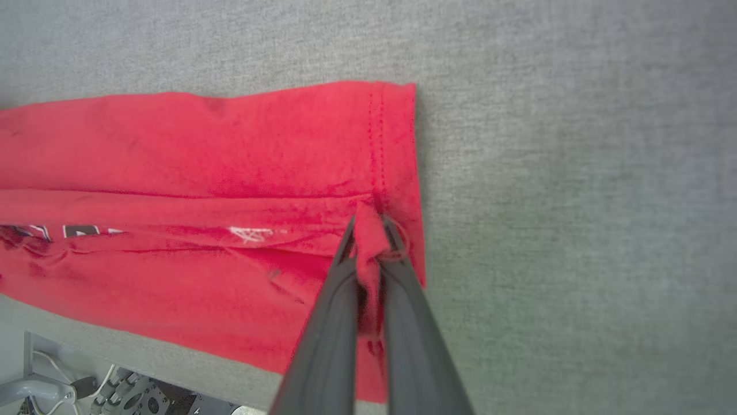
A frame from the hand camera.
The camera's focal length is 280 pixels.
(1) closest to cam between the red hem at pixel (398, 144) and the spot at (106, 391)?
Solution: The red hem at pixel (398, 144)
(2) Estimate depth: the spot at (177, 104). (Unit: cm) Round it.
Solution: Roughly 14 cm
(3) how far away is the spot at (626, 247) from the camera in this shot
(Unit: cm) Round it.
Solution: Roughly 9 cm
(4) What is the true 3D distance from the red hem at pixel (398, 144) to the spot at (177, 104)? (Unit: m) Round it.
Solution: Roughly 0.12 m
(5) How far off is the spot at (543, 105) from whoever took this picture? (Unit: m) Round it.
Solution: Roughly 0.10 m
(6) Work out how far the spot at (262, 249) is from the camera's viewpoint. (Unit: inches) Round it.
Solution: Roughly 5 in
